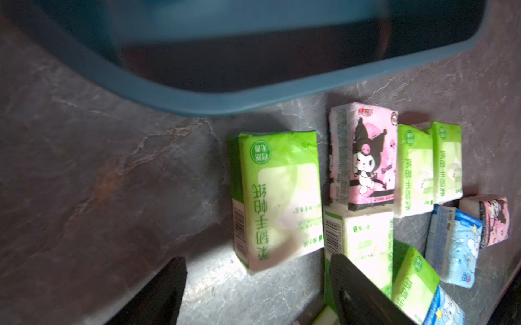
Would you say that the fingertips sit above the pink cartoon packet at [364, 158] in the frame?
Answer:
No.
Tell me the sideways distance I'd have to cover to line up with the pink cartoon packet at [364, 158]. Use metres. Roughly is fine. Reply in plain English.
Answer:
The sideways correction needed to align the end effector with the pink cartoon packet at [364, 158] is 0.07 metres right.
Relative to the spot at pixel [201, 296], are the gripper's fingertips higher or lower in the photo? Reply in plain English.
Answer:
The gripper's fingertips are higher in the photo.
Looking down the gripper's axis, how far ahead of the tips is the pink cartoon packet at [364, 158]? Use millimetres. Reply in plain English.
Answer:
Looking down the gripper's axis, the fingertips are behind the pink cartoon packet at [364, 158] by 54 millimetres.
